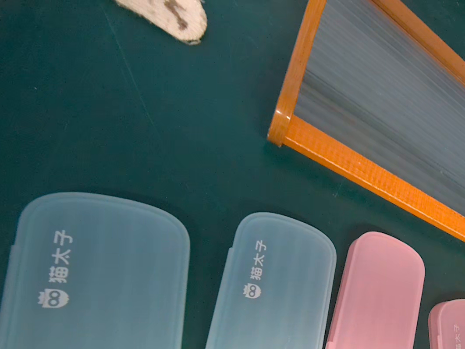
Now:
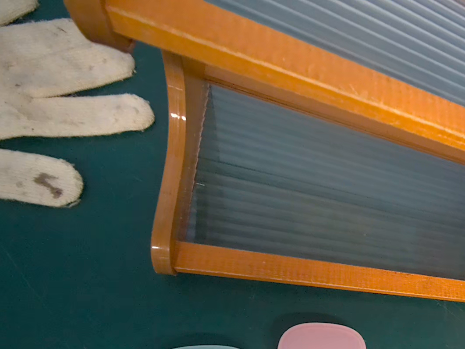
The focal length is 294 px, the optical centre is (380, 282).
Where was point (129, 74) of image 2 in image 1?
out of view
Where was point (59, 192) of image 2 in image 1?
[184, 25]
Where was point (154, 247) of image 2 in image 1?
[277, 111]
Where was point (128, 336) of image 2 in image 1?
[226, 189]
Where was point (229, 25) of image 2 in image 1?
out of view
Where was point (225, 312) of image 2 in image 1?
[311, 199]
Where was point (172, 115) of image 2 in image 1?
out of view
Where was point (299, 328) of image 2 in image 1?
[374, 235]
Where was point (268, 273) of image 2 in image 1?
[360, 174]
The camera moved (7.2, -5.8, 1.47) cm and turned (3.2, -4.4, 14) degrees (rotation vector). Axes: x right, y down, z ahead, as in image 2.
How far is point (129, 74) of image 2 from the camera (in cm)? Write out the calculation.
In image 1: out of view, so can't triangulate
Depth by eye ~ 24.5 cm
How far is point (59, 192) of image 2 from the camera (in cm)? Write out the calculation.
In image 1: (184, 25)
Lens distortion: small, but non-square pixels can throw off triangulation
Depth by eye ~ 20.5 cm
